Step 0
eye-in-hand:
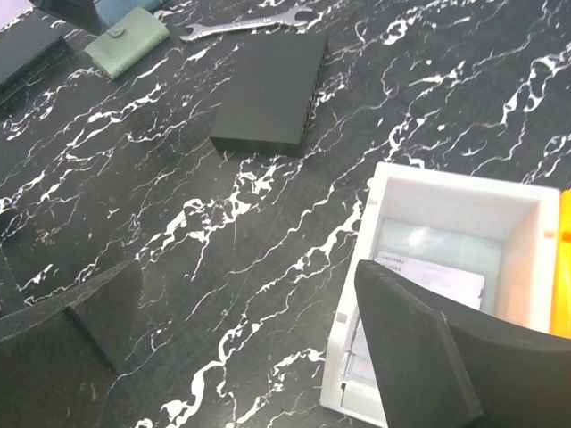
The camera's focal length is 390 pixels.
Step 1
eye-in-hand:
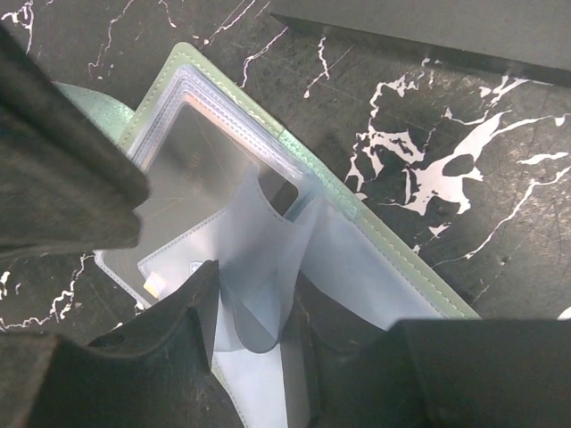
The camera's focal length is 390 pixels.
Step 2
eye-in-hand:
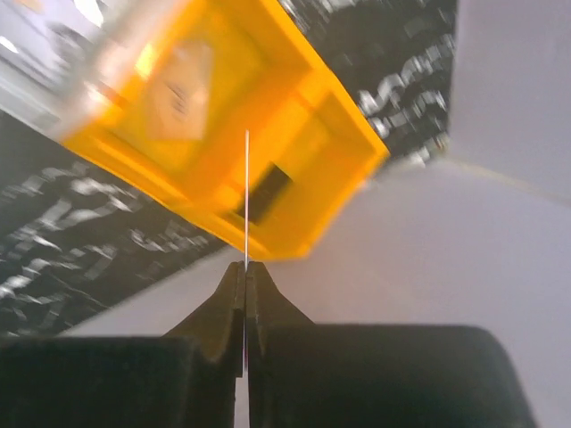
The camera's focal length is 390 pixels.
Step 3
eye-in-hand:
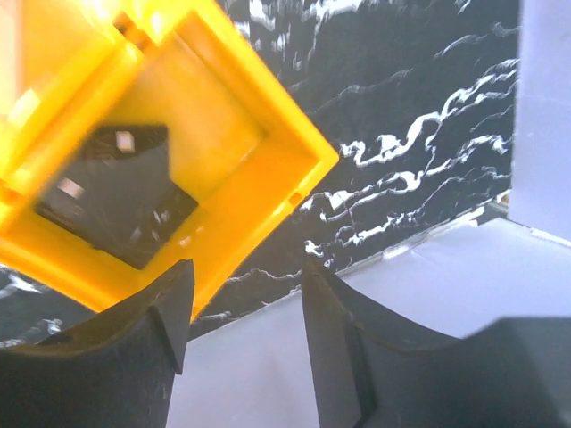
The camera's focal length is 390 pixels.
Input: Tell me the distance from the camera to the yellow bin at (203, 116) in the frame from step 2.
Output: ~35.8 cm
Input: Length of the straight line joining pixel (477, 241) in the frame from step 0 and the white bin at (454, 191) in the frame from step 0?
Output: ~7.3 cm
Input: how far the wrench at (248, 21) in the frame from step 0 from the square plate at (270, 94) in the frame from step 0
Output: ~16.6 cm
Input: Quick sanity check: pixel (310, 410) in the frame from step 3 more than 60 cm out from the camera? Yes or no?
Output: No
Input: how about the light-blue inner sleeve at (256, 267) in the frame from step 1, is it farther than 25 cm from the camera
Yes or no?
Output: No
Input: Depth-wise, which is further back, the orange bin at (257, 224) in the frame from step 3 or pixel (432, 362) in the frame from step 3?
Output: The orange bin at (257, 224) in the frame from step 3
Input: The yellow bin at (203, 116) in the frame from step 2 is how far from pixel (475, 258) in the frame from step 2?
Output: ~31.6 cm
